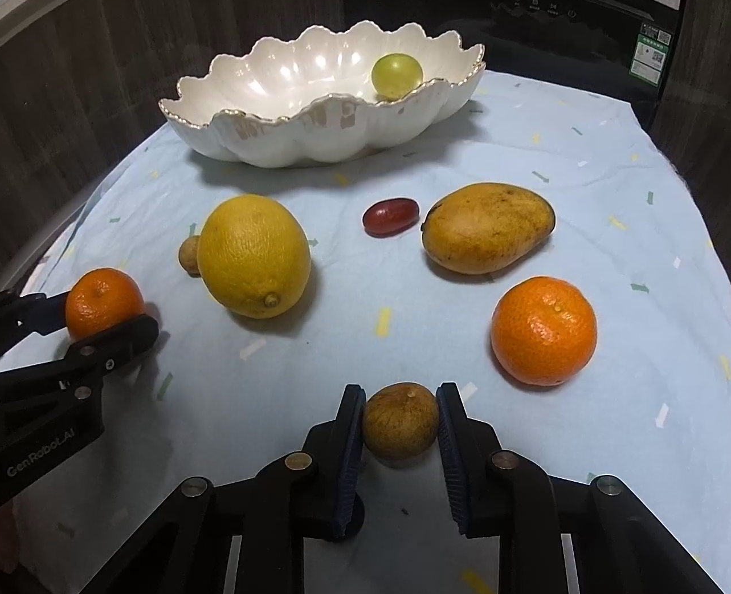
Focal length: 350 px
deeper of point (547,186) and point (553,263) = point (547,186)
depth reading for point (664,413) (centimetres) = 10.8
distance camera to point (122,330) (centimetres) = 13.9
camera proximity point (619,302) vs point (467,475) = point (467,475)
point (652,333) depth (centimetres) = 13.3
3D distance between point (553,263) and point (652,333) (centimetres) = 6.7
